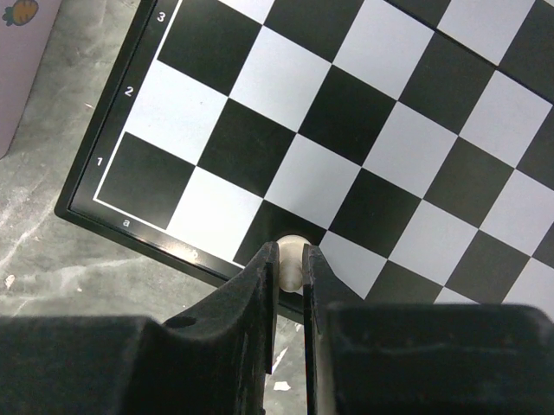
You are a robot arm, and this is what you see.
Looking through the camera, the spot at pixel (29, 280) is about 190 mm away.
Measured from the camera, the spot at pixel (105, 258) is 188 mm away.
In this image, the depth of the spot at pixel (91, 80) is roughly 171 mm.
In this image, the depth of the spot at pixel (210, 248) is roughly 169 mm.
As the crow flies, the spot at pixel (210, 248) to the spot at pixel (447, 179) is 110 mm.
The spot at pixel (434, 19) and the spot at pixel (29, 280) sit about 220 mm from each other.
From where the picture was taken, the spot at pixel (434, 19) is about 149 mm away.
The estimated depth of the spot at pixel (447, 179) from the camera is 162 mm.
